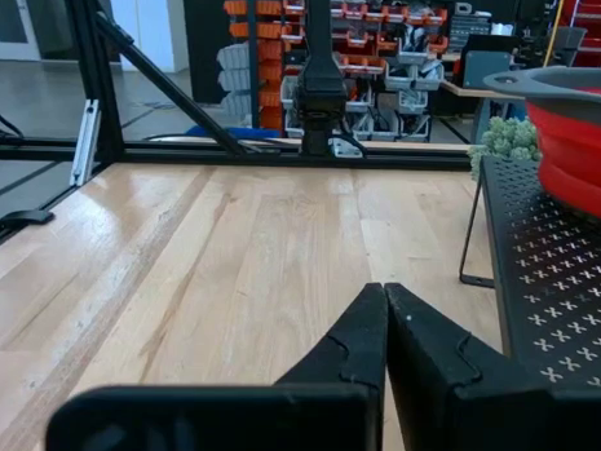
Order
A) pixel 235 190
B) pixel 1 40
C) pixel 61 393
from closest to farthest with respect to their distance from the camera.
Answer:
pixel 61 393
pixel 235 190
pixel 1 40

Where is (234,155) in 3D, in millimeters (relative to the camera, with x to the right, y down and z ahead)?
(-116, -125, 766)

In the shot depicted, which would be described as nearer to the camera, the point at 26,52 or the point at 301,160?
the point at 301,160

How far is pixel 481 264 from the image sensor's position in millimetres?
465

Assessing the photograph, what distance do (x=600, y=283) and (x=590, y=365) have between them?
6.5 centimetres

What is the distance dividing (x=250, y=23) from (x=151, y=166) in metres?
2.24

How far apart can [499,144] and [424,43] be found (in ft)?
6.48

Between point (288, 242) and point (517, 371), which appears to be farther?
point (288, 242)

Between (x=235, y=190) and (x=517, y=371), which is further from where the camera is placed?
(x=235, y=190)

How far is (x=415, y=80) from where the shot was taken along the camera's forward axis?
226.0 cm

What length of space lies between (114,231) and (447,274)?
0.40 metres

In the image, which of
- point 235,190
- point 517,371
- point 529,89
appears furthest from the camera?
point 235,190

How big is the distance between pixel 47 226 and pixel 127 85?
16.614 ft

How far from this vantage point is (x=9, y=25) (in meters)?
4.83

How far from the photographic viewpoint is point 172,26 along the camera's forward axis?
4.76 m

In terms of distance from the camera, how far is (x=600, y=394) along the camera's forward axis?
3.1cm

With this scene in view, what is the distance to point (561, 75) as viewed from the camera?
0.32 metres

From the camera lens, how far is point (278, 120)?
113.55 inches

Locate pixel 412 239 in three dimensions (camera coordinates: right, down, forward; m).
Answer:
(0.143, 0.018, 0.517)

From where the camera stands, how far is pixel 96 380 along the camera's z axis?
32.5 centimetres

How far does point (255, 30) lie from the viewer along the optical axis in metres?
2.69

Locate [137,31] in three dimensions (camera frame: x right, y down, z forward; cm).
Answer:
(-179.2, -215.3, 483.2)

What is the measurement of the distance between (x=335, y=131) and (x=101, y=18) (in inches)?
16.00
